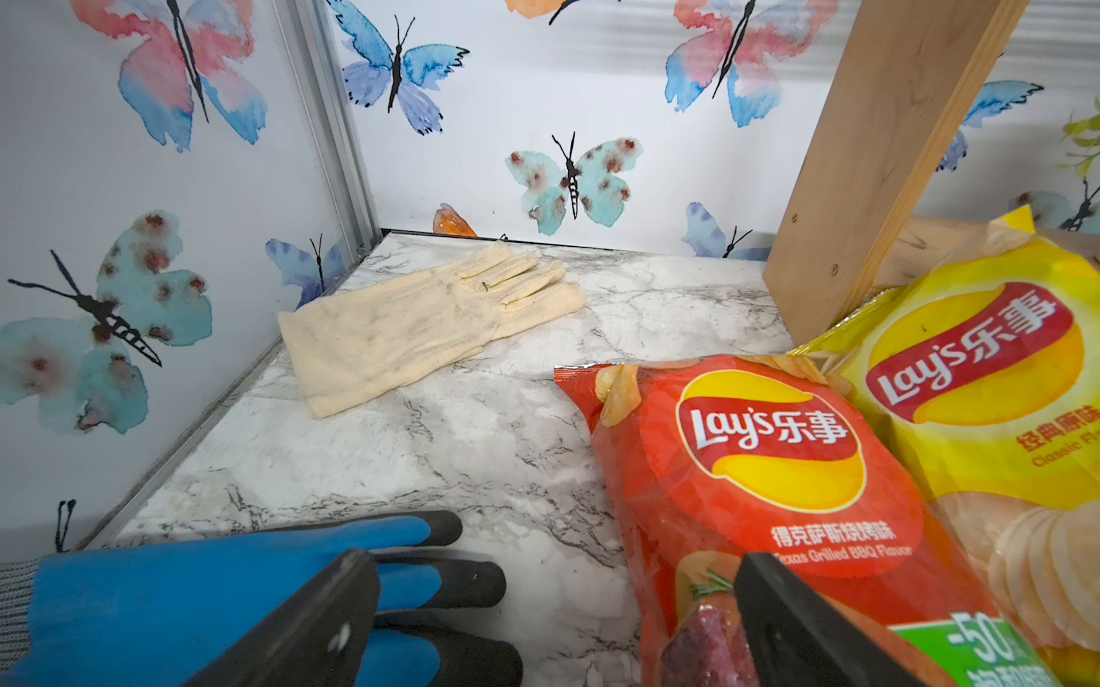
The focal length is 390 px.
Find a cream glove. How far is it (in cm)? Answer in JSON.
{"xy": [372, 337], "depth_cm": 31.0}
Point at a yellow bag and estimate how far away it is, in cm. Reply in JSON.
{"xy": [964, 361], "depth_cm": 18.7}
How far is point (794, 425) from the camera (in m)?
0.173
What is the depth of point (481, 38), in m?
0.376
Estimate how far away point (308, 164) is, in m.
0.426
